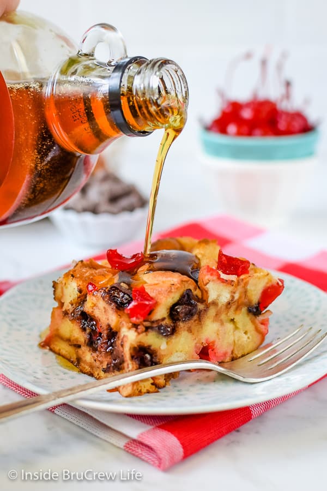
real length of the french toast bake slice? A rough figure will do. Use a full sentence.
In the real world, the longest dimension of the french toast bake slice is about 101 mm.
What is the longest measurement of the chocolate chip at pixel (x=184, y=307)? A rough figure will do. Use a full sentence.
The longest side of the chocolate chip at pixel (x=184, y=307) is approximately 14 mm.
